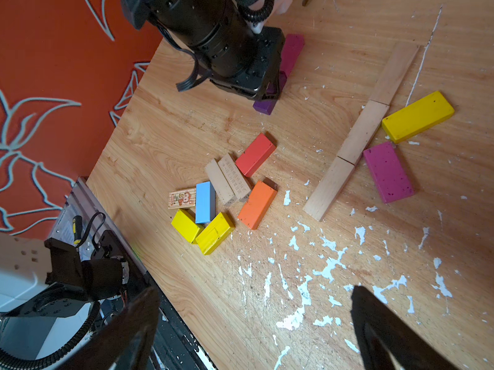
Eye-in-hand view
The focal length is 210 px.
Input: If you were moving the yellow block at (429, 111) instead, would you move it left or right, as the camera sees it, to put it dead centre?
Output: Left.
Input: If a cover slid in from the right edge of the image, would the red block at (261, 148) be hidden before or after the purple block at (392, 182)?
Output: After.
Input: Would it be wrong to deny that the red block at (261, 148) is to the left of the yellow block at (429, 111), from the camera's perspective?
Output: Yes.
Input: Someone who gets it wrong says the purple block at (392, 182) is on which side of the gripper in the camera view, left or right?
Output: Left.
